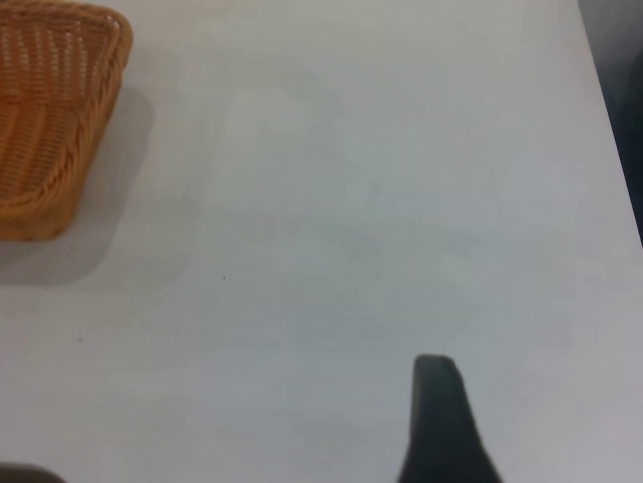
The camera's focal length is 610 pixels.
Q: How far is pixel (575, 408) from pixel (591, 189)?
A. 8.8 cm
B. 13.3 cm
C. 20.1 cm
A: C
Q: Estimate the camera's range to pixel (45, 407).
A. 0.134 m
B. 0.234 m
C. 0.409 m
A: C
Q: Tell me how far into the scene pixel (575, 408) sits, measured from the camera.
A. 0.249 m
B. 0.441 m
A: B
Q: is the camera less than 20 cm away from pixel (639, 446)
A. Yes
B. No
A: B
